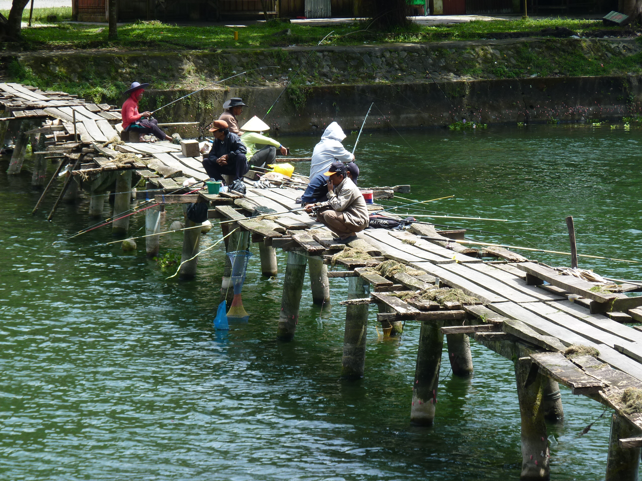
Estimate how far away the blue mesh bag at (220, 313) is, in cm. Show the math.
Endpoints: (223, 300), (226, 330)
Real span ≈ 32.6 cm
Span in pixels = √((226 − 223)² + (330 − 300)²) = 30 px
Focal length ≈ 3780 px
Distance from the camera = focal length × real span ÷ span in pixels = 3780 × 32.6 ÷ 30 = 4107.6 cm
